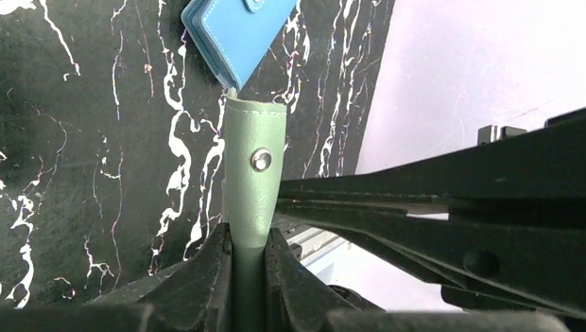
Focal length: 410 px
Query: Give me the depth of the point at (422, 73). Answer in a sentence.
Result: Seen from the camera, the point at (422, 73) lies at a depth of 60.2 centimeters.
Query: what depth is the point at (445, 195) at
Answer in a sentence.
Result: The camera is separated from the point at (445, 195) by 13.0 centimeters.
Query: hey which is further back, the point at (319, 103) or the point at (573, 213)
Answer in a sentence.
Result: Of the point at (319, 103) and the point at (573, 213), the more distant from the viewpoint is the point at (319, 103).
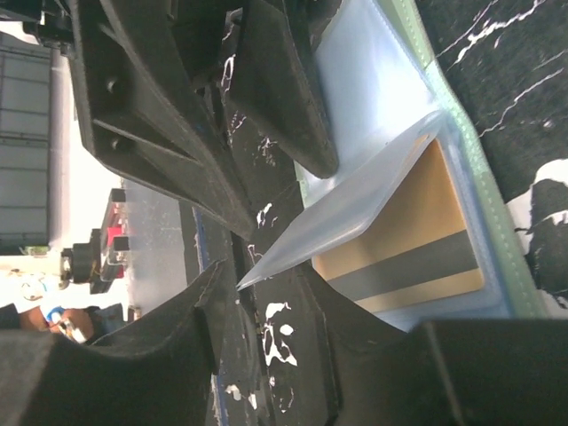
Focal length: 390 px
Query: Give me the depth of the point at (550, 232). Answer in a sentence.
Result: Seen from the camera, the point at (550, 232) lies at a depth of 11.5 centimeters.
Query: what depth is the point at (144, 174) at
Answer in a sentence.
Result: The camera is separated from the point at (144, 174) by 16.8 centimeters.
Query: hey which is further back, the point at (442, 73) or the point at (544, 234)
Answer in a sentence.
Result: Of the point at (442, 73) and the point at (544, 234), the more distant from the viewpoint is the point at (442, 73).
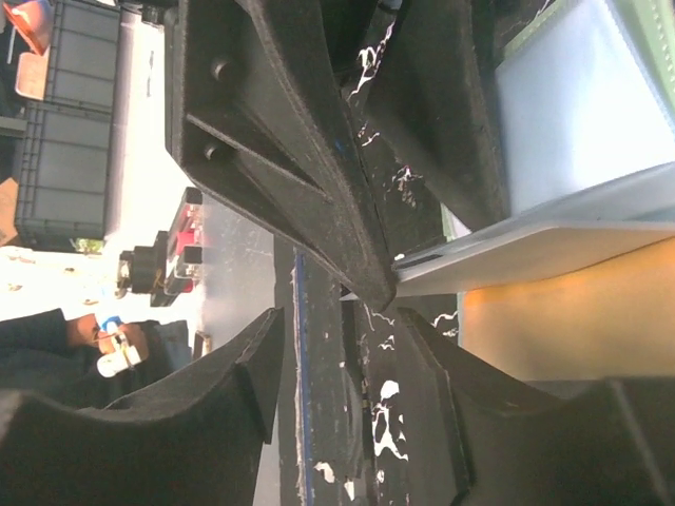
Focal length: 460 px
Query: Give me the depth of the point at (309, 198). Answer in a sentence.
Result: Seen from the camera, the point at (309, 198) lies at a depth of 13.5 centimeters.
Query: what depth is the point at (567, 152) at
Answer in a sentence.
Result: The camera is separated from the point at (567, 152) by 14.4 centimeters.
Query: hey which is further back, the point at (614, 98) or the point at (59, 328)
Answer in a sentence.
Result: Of the point at (614, 98) and the point at (59, 328), the more distant from the viewpoint is the point at (59, 328).
